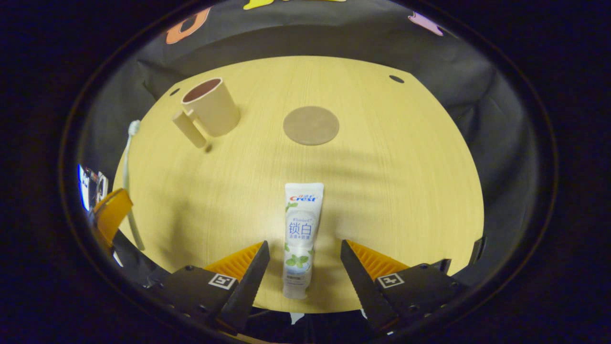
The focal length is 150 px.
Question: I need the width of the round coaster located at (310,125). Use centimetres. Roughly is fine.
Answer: 9 cm

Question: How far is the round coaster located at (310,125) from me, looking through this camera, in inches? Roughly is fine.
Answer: 10 in

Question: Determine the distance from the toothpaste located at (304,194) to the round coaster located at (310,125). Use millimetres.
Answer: 132 mm

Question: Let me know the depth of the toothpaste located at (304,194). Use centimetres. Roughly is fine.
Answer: 19 cm

